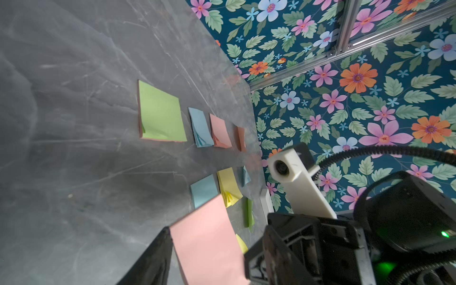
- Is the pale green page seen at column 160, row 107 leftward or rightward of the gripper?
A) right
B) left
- B) left
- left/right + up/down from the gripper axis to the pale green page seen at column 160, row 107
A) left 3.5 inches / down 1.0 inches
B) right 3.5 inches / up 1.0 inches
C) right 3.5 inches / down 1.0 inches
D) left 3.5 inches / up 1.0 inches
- D) left 3.5 inches / up 1.0 inches
